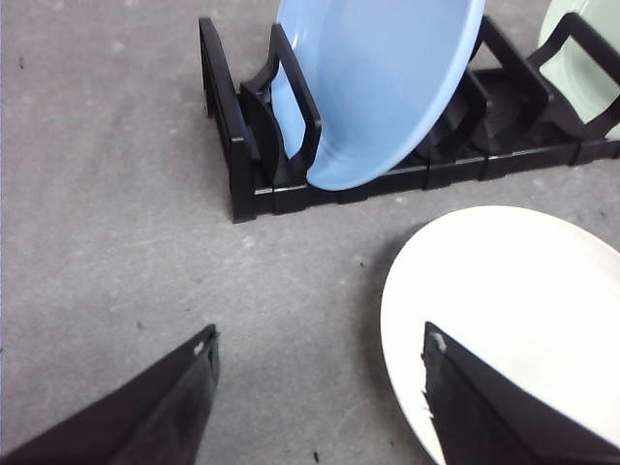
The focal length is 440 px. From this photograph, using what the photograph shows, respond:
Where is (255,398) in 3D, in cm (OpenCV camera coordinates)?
(-3.8, 9.4, 24.9)

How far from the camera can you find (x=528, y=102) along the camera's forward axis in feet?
1.101

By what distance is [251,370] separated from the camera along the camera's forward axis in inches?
10.12

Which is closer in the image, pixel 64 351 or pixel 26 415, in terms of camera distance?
pixel 26 415

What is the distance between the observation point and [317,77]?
345 millimetres

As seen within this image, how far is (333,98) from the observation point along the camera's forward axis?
32.9cm

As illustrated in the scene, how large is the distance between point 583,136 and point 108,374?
0.404m

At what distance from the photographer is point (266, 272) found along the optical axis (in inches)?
11.57

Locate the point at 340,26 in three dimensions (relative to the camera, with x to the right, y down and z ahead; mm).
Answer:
(14, -157, 337)

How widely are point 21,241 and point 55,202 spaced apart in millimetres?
34

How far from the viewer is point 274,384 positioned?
255mm

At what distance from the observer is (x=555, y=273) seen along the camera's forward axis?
12.62 inches

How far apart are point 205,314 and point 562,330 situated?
0.236 metres

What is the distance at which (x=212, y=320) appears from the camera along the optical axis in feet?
0.887

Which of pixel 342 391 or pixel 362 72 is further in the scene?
pixel 362 72

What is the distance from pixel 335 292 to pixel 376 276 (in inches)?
1.28

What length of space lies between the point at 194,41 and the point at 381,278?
0.955 feet

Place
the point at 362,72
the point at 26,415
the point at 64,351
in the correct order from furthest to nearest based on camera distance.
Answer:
the point at 362,72, the point at 64,351, the point at 26,415

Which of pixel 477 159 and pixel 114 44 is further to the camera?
pixel 114 44

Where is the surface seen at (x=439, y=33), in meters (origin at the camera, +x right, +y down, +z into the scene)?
(0.060, -0.103, 0.229)

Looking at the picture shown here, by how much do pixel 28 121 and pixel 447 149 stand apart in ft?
1.052

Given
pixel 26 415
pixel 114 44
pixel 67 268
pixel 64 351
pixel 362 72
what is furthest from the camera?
pixel 114 44

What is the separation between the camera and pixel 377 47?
0.958 feet
